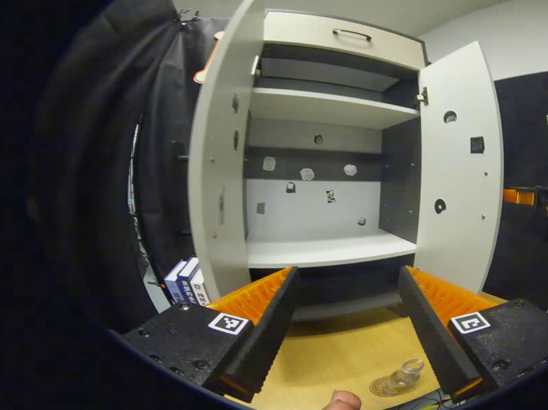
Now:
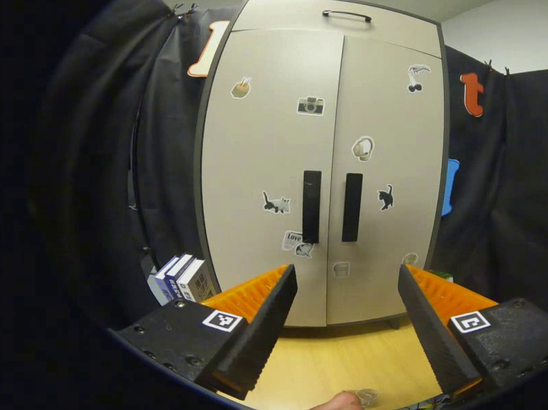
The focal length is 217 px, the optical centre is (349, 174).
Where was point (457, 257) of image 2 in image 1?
hidden
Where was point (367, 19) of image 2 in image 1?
[368, 38]
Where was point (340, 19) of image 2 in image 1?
[346, 37]
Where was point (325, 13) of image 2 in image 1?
[334, 31]
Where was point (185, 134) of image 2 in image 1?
[190, 139]
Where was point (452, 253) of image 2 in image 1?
hidden
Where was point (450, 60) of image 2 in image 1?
hidden
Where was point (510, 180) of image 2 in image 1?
hidden
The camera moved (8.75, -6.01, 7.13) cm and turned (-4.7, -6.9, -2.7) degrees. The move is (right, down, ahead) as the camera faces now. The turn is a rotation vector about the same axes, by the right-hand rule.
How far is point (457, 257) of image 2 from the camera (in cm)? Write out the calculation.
Match in image 1: hidden, so can't triangulate
Depth by eye ≈ 107.2 cm
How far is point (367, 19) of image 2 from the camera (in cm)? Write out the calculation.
Match in image 1: (368, 38)
Lens distortion: too large to triangulate
Depth by eye ≈ 37.4 cm
